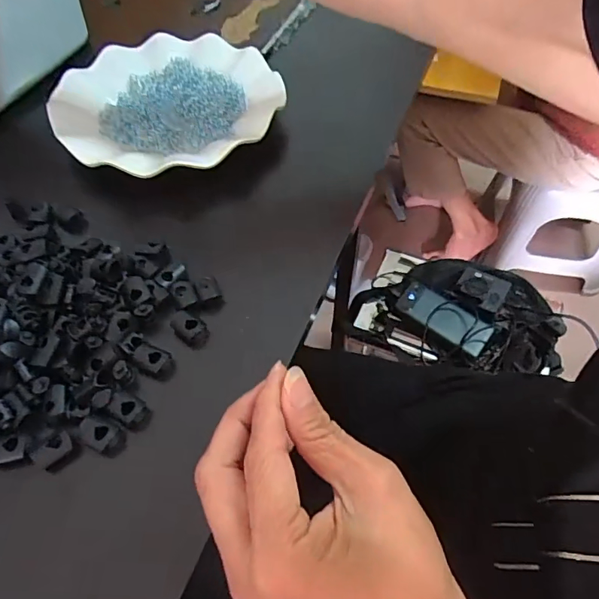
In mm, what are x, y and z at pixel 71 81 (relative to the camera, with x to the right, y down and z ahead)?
(-194, -186, 405)

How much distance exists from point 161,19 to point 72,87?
20.9 centimetres

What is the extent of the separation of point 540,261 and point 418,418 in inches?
31.68

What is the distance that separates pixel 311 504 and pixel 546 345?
631 millimetres

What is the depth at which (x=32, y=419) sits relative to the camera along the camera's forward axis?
263 mm

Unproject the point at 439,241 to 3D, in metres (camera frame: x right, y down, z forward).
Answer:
(0.376, -0.154, 1.276)

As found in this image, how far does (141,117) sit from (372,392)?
34.0cm

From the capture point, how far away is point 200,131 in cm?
38.7

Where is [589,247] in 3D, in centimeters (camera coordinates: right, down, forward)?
(77.9, -14.0, 127.8)

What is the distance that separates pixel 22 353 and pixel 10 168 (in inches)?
12.65

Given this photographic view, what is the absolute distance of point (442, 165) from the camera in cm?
100.1

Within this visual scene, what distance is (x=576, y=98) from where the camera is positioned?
0.869 ft

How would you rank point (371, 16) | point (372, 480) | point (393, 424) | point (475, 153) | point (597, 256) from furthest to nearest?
1. point (597, 256)
2. point (475, 153)
3. point (393, 424)
4. point (371, 16)
5. point (372, 480)

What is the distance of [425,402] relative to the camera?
486 millimetres

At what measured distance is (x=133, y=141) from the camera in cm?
38.2

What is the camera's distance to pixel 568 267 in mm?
1100

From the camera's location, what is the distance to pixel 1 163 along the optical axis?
1.603 feet

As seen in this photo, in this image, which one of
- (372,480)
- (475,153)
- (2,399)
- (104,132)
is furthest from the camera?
(475,153)

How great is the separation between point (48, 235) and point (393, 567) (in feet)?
0.974

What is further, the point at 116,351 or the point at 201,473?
the point at 116,351

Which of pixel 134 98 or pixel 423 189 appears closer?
pixel 134 98

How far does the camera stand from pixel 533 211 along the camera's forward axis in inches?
40.04
